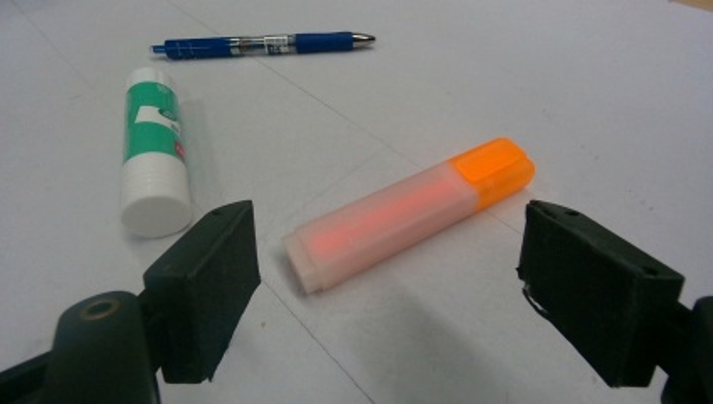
> The glue stick located at (155, 175) is how far from the camera?
About 14.5 centimetres
> how wide would u say the orange highlighter located at (337, 244) is
About 2.6 centimetres
